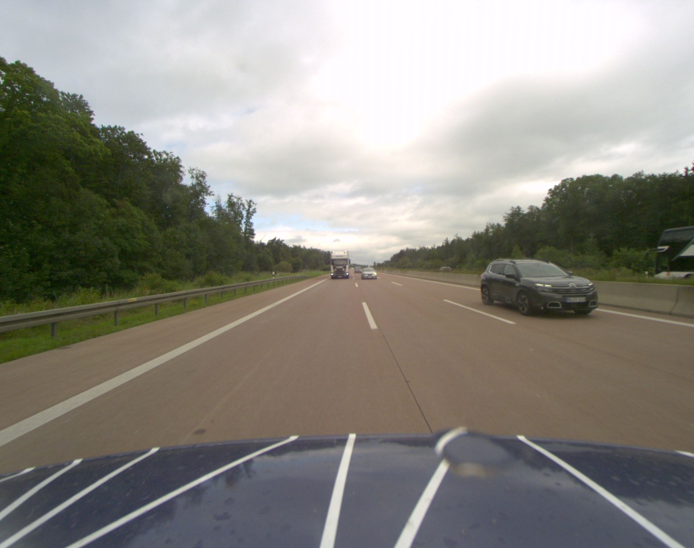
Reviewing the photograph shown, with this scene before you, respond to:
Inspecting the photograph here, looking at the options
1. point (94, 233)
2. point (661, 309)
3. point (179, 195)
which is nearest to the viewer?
point (661, 309)

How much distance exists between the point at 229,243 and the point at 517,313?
6377cm

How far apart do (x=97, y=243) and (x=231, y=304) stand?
27469 millimetres

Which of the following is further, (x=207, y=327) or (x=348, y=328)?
(x=207, y=327)

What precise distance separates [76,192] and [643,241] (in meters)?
107

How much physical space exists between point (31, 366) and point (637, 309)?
15130 mm

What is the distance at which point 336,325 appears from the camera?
9520mm

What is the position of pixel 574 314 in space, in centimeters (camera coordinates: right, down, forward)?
(691, 124, 988)

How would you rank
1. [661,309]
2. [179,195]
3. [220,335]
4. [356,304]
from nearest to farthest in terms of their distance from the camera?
[220,335] < [661,309] < [356,304] < [179,195]

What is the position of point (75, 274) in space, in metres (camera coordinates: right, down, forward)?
(-27.82, 0.08, 34.18)

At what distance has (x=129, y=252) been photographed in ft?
132

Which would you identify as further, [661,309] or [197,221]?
[197,221]

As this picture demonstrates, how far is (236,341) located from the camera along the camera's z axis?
7.81 metres

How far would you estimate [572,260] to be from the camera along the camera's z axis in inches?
2574

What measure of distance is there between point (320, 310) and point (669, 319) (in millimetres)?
10470

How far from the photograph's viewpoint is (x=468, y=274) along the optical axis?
557 inches

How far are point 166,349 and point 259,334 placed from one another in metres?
2.09

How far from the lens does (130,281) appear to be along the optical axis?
4107 cm

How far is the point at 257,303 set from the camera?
53.4 ft

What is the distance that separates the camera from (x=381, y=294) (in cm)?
1877

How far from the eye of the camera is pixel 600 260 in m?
68.5

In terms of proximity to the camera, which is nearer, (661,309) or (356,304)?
(661,309)

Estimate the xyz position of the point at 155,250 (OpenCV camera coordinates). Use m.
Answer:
(-27.05, -3.33, 46.83)
